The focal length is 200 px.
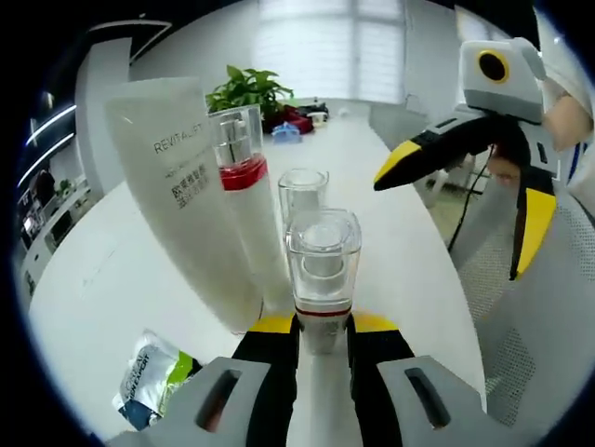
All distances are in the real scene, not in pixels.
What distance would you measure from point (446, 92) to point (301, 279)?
2.521 metres

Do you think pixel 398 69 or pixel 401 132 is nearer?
pixel 401 132

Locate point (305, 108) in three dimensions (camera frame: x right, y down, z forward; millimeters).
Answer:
(-82, -868, 1226)

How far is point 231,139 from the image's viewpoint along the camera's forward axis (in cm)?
9.9

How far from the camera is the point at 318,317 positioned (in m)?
0.087

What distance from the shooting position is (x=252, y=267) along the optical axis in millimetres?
138

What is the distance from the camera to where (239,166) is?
10.8 centimetres

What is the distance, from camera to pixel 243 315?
0.371 feet

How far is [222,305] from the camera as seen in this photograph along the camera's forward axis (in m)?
0.096

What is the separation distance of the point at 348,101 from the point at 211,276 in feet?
7.103

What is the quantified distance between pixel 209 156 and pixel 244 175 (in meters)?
0.031

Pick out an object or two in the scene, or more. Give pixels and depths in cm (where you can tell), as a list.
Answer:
- small clear-capped bottle [323,265]
- potted plant [245,88]: 64.7 cm
- white tube [182,187]: 6.2 cm
- mesh chair [548,317]
- white table [102,271]
- red collar [243,187]: 10.9 cm

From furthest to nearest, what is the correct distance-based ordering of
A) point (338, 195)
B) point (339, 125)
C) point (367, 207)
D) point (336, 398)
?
1. point (339, 125)
2. point (338, 195)
3. point (367, 207)
4. point (336, 398)

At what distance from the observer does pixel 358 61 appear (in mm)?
1451

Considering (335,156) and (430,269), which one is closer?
(430,269)

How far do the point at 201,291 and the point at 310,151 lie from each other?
22.10 inches

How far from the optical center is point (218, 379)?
46 mm

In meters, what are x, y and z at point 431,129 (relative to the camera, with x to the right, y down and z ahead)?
(0.097, -0.083, 0.130)
